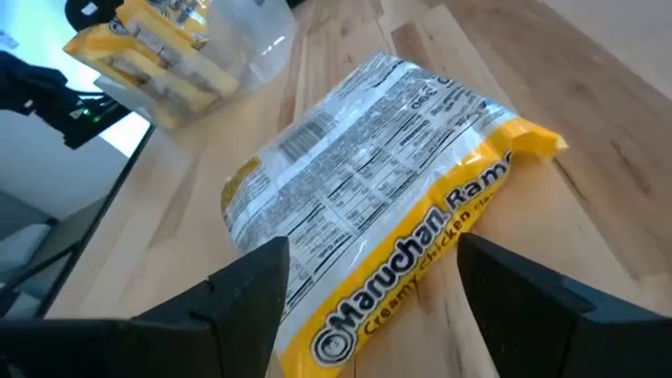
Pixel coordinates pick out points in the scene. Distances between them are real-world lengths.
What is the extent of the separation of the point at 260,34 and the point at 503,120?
0.266 metres

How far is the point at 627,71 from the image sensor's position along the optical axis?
0.140 meters

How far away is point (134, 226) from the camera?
0.950 ft

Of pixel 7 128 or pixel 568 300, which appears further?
pixel 7 128

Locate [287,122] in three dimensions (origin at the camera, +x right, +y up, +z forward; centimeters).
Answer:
(-4.2, 5.2, 26.3)

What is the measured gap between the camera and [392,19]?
0.279m

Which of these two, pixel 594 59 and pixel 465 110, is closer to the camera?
pixel 465 110

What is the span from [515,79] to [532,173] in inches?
2.42

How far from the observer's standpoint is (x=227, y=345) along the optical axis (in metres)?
0.063

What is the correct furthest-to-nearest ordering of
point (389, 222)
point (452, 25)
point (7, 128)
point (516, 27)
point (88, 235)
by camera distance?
point (7, 128)
point (88, 235)
point (452, 25)
point (516, 27)
point (389, 222)

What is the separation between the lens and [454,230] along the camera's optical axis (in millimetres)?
124

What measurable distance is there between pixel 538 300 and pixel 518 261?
0.63 inches

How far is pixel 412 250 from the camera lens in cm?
11.6

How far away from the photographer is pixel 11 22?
2.143 m

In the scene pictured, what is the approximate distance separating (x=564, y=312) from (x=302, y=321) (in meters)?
0.078

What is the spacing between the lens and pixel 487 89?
0.175 metres

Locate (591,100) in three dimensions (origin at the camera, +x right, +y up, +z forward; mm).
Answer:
(104, 37, 140)

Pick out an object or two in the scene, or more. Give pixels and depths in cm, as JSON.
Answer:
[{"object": "packet", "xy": [369, 200], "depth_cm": 12.7}]
